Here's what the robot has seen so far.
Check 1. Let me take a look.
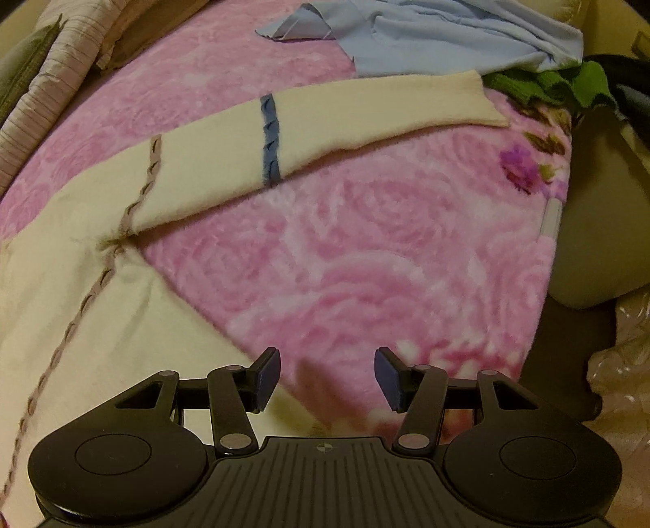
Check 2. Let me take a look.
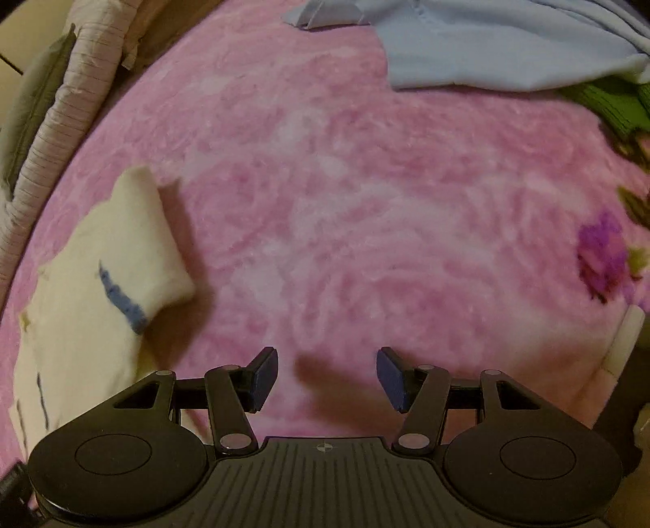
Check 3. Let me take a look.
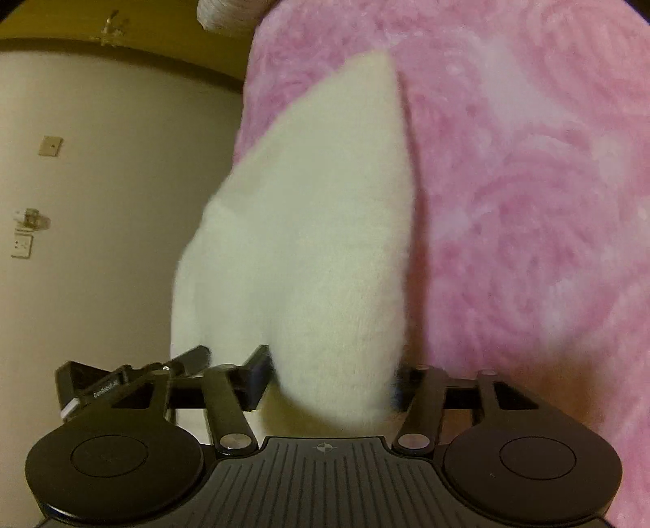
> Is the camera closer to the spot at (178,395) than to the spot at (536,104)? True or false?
True.
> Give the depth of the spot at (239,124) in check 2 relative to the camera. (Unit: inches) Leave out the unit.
10.2
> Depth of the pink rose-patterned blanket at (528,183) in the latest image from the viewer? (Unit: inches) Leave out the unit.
4.5
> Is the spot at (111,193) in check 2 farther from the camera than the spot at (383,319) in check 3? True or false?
True.
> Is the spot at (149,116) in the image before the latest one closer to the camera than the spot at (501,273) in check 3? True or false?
False.
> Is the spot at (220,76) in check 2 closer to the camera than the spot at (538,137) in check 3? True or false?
False.
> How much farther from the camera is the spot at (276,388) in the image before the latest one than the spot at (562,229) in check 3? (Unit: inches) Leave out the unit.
3.0
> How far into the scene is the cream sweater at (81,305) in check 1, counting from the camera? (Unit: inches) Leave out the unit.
8.2
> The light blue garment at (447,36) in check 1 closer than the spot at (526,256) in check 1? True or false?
False.
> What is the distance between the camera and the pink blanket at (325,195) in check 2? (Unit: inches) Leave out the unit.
7.8
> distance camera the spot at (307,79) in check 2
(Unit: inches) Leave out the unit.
9.8
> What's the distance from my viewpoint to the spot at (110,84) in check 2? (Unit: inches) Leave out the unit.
16.2
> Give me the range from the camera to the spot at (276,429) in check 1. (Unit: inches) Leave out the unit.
6.5
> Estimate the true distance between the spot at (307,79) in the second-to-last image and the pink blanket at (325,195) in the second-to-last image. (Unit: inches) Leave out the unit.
5.9
